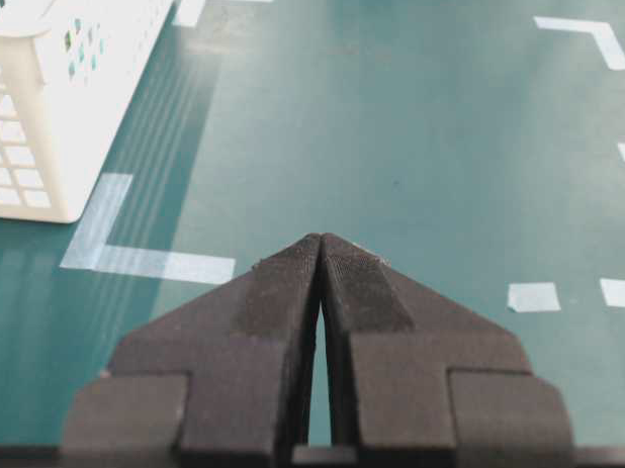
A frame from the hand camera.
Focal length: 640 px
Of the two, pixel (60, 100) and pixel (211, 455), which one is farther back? pixel (60, 100)
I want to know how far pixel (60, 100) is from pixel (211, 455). 25.8 cm
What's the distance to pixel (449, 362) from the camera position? 7.3 cm
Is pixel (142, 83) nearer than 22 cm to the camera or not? no
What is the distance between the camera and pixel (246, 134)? 40.5 cm
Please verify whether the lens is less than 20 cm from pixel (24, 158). no
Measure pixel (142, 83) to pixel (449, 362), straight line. 40.0 cm
